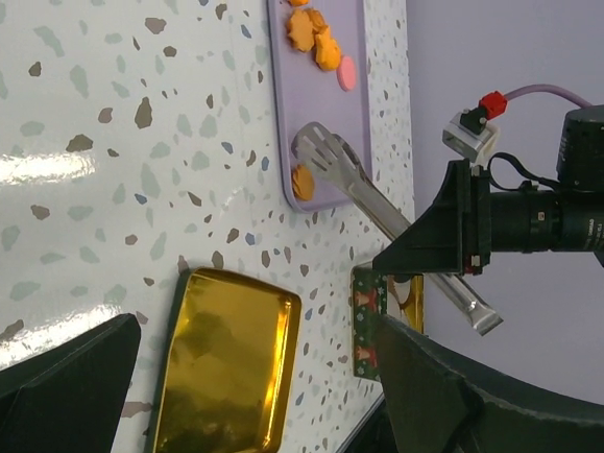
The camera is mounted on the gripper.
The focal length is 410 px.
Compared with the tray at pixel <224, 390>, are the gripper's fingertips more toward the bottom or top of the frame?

top

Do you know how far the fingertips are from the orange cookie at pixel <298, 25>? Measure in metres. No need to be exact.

~0.40 metres

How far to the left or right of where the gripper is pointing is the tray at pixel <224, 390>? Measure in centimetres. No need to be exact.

4 centimetres to the left

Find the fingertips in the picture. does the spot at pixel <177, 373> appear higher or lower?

lower

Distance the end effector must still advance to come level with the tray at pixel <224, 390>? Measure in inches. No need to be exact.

~3 inches

